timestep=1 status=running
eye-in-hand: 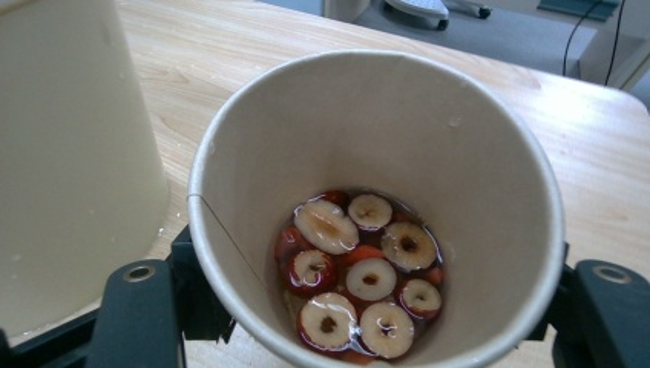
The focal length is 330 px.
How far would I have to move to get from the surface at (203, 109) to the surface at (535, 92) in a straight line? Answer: 30.1cm.
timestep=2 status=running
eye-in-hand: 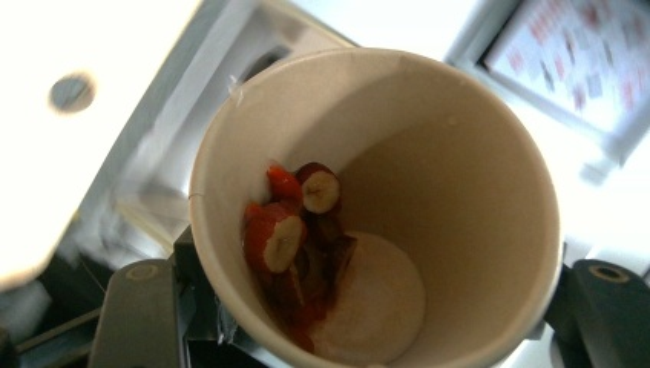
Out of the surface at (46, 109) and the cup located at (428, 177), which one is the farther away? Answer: The surface at (46, 109).
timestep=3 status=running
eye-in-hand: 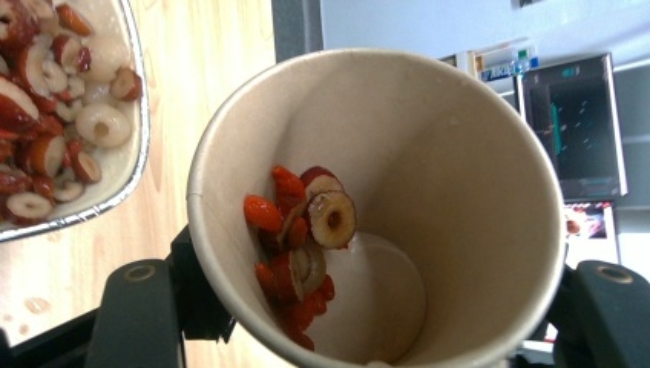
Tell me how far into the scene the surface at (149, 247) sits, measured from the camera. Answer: 29.5cm.
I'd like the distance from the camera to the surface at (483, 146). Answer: 9.0cm.
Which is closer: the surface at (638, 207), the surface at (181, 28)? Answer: The surface at (181, 28).
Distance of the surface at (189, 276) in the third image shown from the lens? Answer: 7.3cm.
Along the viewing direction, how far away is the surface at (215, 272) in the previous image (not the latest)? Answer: 6.2cm.
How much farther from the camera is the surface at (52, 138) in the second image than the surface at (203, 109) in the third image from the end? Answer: 7.0cm.
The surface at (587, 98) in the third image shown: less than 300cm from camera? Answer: Yes.
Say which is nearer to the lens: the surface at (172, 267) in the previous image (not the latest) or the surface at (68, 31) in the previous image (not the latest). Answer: The surface at (172, 267) in the previous image (not the latest).
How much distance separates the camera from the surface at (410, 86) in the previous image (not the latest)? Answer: 10.1cm.
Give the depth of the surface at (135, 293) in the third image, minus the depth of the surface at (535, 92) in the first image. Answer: -25.0cm.
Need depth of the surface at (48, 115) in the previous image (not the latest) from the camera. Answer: 32.0cm.
